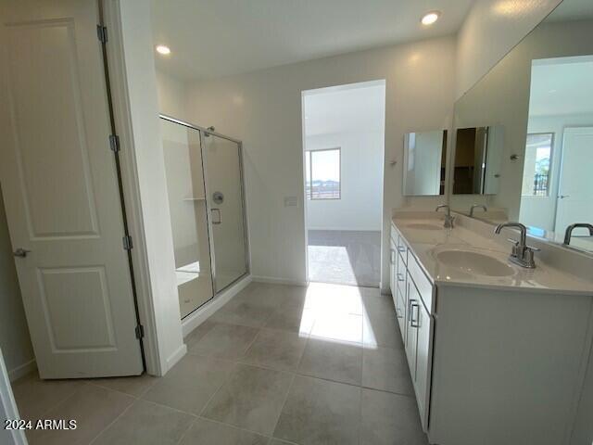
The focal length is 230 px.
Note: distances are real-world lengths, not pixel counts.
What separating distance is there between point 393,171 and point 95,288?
108 inches

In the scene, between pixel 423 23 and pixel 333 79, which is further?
pixel 333 79

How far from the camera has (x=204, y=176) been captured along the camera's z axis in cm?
268

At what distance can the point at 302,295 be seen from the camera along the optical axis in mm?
2730

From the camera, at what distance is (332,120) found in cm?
494

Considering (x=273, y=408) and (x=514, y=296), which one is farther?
(x=273, y=408)

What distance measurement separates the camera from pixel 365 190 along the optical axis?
614cm

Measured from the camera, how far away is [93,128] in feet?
4.37

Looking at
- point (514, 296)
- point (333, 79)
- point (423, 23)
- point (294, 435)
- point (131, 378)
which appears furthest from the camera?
point (333, 79)

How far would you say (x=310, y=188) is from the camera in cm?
655

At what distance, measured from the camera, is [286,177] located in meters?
2.88

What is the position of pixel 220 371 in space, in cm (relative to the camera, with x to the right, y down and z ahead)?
(-54, 105, 161)

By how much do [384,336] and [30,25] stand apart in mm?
3084

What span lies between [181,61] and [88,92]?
5.27 feet

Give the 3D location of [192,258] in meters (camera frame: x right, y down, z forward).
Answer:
(-1.31, 0.45, 2.87)

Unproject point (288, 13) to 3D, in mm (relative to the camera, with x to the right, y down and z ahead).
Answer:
(-64, -1704, 1864)

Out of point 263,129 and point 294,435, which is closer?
point 294,435

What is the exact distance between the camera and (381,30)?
2080mm

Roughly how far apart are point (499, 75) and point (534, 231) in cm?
109

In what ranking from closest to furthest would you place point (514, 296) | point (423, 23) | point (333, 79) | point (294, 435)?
point (514, 296) → point (294, 435) → point (423, 23) → point (333, 79)

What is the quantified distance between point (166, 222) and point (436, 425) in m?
1.89

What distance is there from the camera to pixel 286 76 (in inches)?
106

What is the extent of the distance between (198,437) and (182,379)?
456 mm
